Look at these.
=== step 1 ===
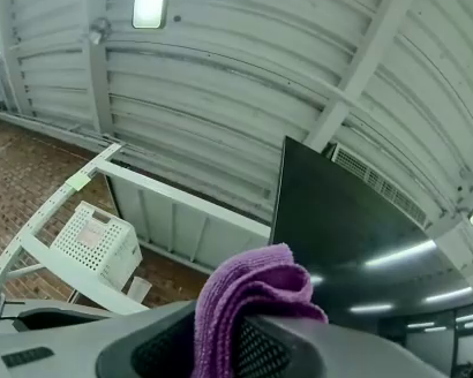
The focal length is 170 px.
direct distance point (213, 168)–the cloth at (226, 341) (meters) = 1.79
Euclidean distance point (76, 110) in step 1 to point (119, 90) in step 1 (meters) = 0.76
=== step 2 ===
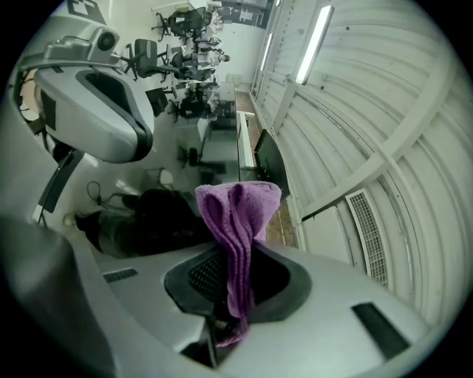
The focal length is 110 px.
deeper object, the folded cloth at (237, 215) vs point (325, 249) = point (325, 249)
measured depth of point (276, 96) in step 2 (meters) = 2.42
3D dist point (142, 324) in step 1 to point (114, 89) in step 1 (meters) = 2.10
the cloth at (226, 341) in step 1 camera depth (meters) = 0.07
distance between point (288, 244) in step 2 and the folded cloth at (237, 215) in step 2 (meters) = 1.29
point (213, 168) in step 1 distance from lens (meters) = 1.82
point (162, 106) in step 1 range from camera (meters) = 1.49
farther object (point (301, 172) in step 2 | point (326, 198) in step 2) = point (301, 172) in step 2
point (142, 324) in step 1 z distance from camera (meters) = 0.05
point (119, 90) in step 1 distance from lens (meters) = 1.43
